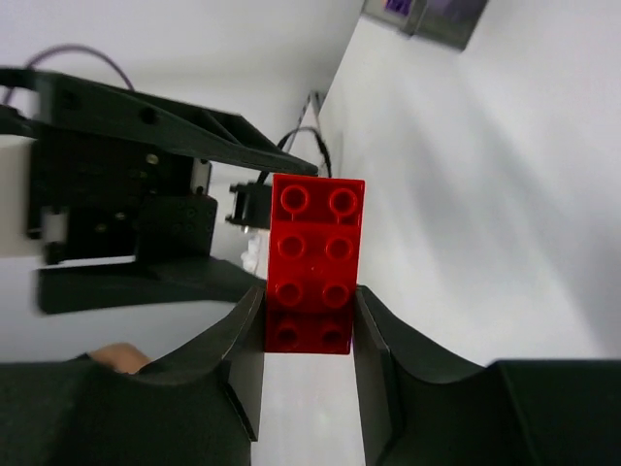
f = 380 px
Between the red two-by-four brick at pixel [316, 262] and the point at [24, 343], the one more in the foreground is the red two-by-four brick at pixel [316, 262].
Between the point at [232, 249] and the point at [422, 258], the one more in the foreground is the point at [422, 258].
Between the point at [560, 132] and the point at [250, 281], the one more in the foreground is the point at [250, 281].
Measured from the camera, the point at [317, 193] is 13.1 cm away.
